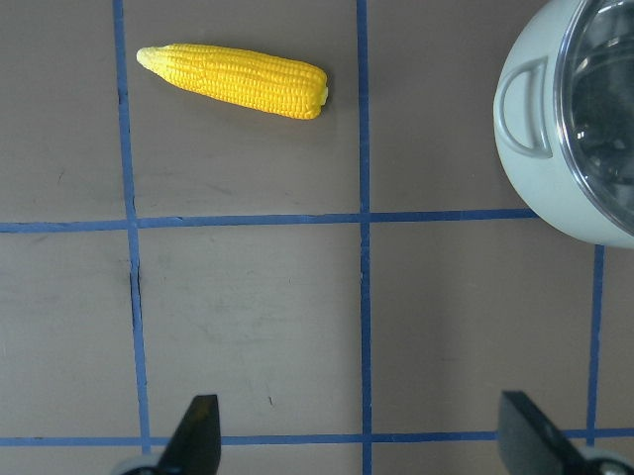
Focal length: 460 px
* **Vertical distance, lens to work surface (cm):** 46.6
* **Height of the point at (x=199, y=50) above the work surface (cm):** 3.8
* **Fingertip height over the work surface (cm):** 31.2
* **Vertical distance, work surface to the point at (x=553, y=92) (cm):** 13.2
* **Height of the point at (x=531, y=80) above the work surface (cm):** 11.0
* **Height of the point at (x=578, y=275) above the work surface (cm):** 0.0
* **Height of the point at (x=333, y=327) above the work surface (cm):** 0.0
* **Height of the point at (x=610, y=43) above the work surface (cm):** 4.6
